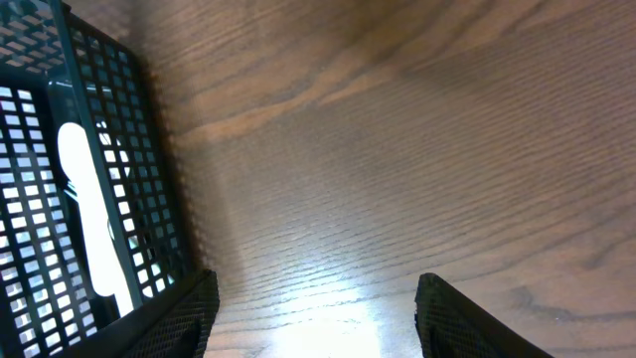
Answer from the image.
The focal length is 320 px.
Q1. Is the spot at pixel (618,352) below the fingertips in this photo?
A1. Yes.

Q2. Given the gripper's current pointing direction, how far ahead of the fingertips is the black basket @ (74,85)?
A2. 13.6 centimetres.

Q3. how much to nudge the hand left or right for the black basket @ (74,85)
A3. Left 15.4 centimetres.

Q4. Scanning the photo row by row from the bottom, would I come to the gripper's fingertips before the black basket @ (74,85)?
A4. Yes.

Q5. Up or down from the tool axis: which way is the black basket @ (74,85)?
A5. Up.

